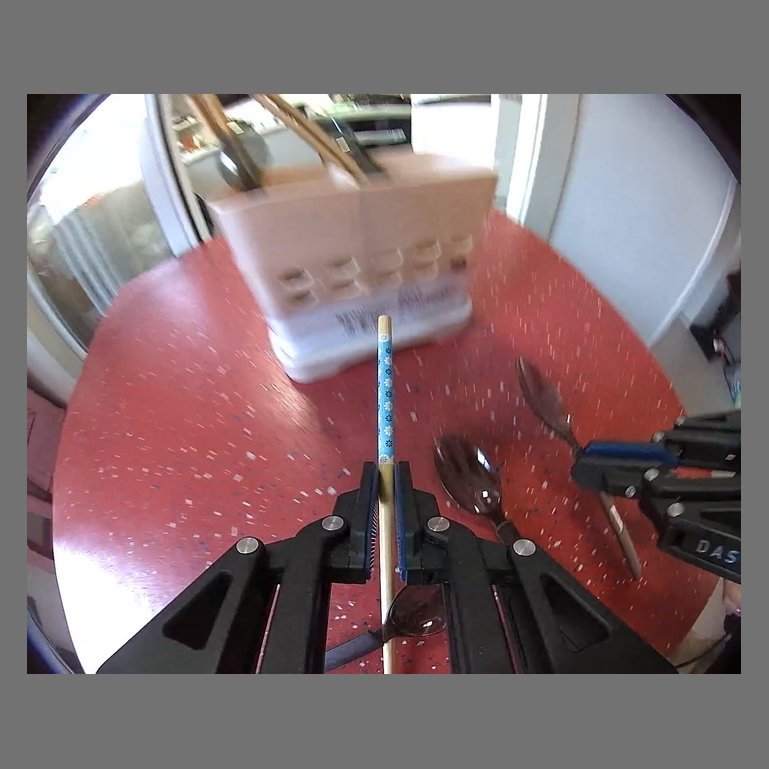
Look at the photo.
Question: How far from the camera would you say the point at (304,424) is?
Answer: about 186 mm

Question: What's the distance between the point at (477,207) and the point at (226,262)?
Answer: about 363 mm

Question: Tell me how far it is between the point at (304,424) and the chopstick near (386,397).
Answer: about 83 mm

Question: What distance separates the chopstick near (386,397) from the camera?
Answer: about 129 mm

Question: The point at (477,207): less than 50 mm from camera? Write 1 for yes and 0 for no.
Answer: 0

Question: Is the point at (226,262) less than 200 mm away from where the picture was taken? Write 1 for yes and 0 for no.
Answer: 0

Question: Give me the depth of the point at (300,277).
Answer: about 124 mm

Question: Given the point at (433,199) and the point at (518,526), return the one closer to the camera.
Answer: the point at (433,199)

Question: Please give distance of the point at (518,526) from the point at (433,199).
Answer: about 191 mm

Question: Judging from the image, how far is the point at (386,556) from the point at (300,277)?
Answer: about 142 mm

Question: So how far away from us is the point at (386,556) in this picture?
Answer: about 115 mm

